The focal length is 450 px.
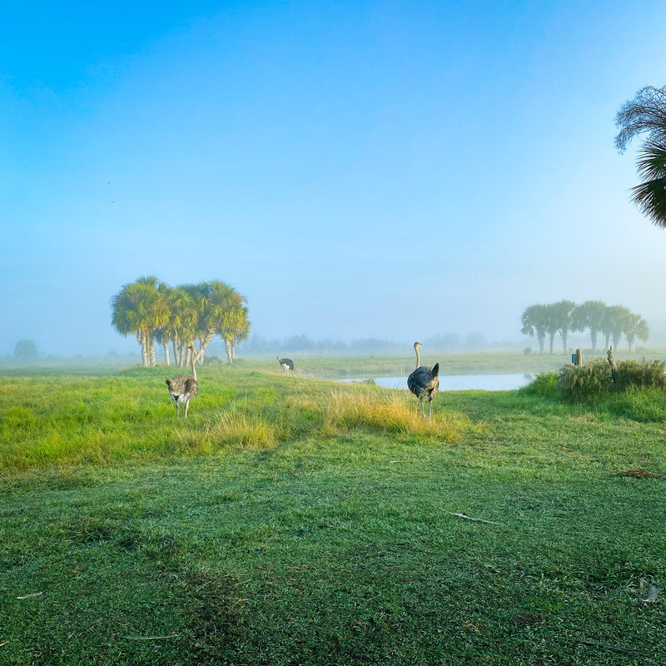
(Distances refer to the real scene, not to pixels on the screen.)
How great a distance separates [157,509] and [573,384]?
10.9m

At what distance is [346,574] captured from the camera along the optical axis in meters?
3.06

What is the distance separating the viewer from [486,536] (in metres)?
3.68

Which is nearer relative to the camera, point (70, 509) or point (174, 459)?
point (70, 509)

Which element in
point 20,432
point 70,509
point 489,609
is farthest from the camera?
point 20,432

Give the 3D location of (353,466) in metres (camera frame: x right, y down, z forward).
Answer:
(0.29, 1.90, 6.48)

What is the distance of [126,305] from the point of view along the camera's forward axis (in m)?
41.2

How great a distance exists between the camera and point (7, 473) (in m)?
6.58

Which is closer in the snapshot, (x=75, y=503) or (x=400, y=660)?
(x=400, y=660)

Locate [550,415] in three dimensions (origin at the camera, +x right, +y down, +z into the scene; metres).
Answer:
(5.06, 1.91, 10.58)

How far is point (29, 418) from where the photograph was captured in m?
9.96

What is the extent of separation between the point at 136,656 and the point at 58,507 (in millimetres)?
3244

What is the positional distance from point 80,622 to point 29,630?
0.25 m

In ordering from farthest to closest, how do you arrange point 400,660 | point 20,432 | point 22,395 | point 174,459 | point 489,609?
point 22,395 → point 20,432 → point 174,459 → point 489,609 → point 400,660

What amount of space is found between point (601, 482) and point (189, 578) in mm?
4719

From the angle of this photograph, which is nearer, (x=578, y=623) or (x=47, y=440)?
(x=578, y=623)

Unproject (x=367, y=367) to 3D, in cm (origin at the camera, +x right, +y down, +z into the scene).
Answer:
(392, 392, 5166)

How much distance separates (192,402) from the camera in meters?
13.1

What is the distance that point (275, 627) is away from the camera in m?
2.46

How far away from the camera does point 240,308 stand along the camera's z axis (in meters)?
45.3

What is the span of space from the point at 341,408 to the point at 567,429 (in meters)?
4.49

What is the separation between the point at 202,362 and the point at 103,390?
32293mm

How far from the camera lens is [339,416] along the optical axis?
366 inches
